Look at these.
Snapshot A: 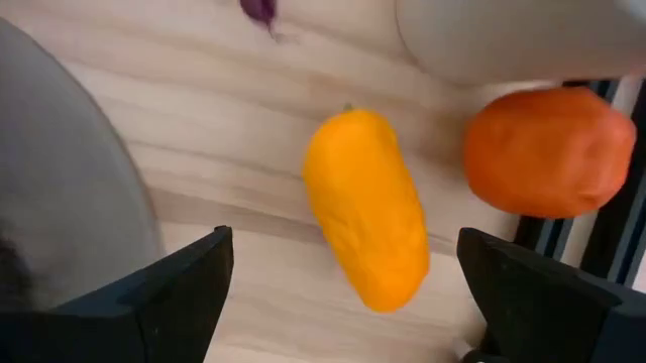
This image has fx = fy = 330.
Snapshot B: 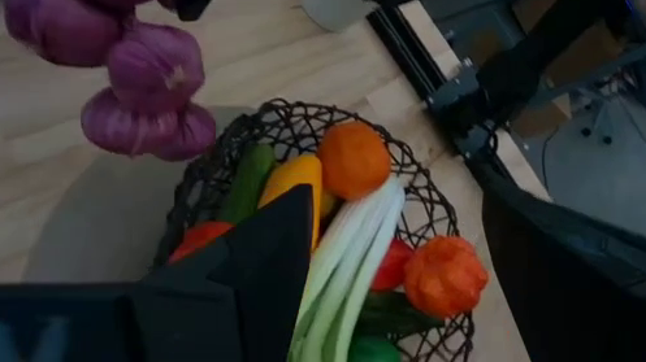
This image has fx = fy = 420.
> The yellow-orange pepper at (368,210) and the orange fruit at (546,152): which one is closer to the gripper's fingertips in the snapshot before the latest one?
the yellow-orange pepper
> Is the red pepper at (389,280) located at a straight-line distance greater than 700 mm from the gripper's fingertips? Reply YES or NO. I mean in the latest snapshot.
NO
